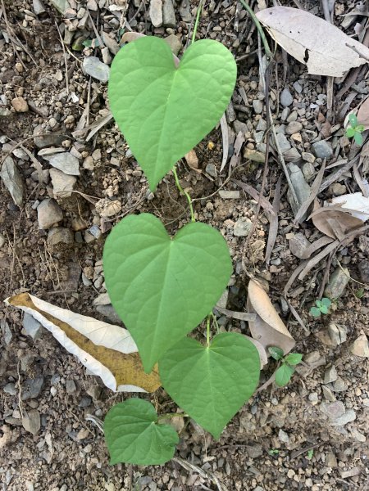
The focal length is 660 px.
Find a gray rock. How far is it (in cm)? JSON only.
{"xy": [298, 188], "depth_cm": 41.1}
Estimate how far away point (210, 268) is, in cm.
33.9
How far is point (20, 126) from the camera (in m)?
0.416
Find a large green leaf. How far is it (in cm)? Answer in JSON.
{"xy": [164, 279], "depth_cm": 33.9}
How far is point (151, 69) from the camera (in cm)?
34.3
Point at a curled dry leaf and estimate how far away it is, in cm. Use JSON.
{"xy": [93, 345], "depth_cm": 41.9}
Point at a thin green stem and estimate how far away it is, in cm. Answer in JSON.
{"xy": [184, 193], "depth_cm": 41.3}
